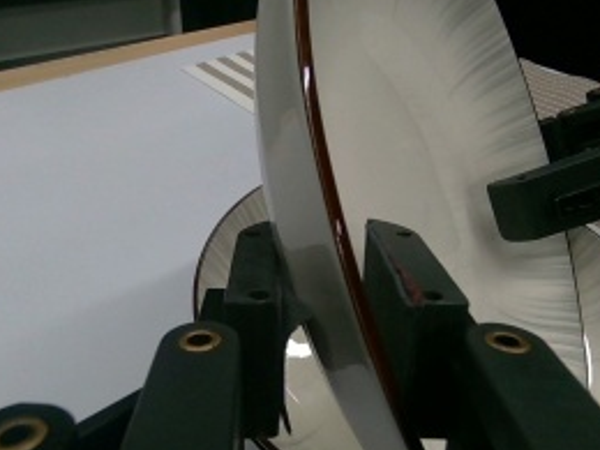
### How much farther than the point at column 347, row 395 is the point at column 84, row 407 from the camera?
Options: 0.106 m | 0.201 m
0.106 m

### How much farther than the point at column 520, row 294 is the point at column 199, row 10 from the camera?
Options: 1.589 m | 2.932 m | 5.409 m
1.589 m

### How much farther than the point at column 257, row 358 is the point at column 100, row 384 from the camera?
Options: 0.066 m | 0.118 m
0.118 m

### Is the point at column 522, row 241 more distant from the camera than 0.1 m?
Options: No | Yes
Yes

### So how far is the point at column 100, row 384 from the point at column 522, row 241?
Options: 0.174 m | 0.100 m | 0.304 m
0.174 m

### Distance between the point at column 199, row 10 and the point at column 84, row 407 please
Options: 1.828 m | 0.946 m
1.828 m

